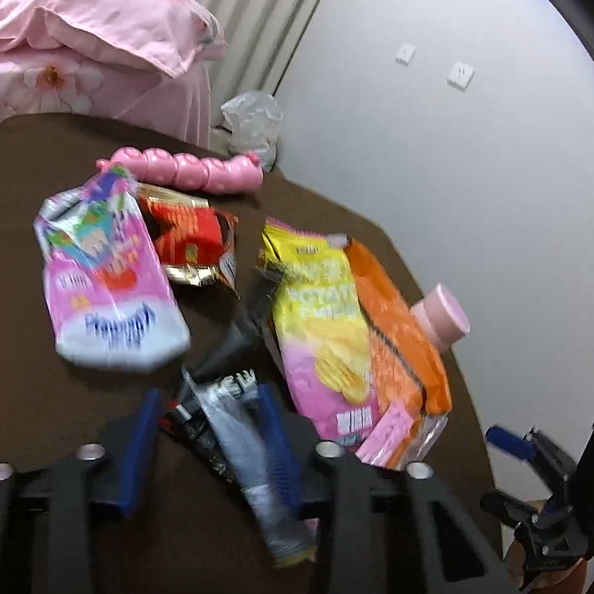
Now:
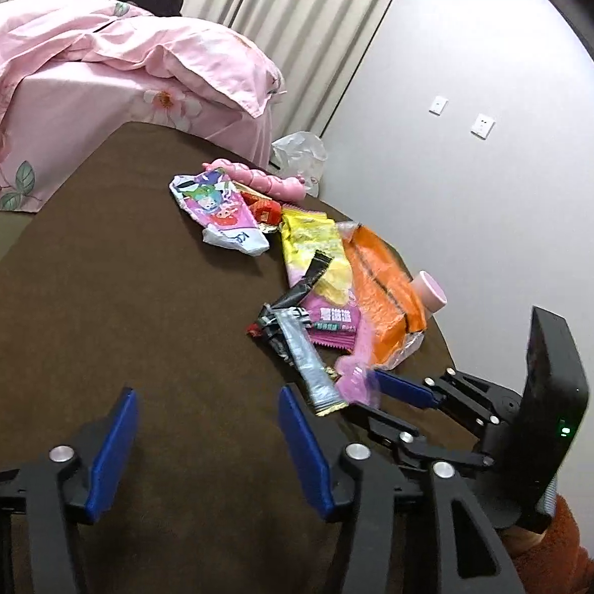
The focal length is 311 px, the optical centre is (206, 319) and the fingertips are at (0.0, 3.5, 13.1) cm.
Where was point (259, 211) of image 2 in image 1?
[182, 245]
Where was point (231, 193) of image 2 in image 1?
[127, 218]
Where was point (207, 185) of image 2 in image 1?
[99, 204]
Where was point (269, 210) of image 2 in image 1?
[197, 240]
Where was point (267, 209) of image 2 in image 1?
[194, 240]
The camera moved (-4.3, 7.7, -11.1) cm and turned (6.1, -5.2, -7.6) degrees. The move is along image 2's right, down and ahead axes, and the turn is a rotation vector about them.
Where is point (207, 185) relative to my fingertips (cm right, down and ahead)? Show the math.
Match in image 1: (99, 204)
Lens distortion: too large to triangulate
Depth by eye ≈ 28.1 cm
Right of the camera ≈ 0.1 cm
Down from the camera ≈ -13.0 cm
From the fingertips = (right, down, depth) − fingertips = (0.1, -13.0, 28.1) − (0.0, 3.5, 13.1) = (0.1, -16.5, 15.0) cm
Between the fingers? no
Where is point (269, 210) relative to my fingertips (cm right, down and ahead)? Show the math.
Match in image 1: (197, 240)
Lens distortion: too large to triangulate
Depth by eye ≈ 26.7 cm
Right of the camera ≈ 5.7 cm
Down from the camera ≈ -10.0 cm
From the fingertips = (right, down, depth) − fingertips = (5.7, -10.0, 26.7) − (0.0, 3.5, 13.1) = (5.7, -13.5, 13.6) cm
Between the fingers? no
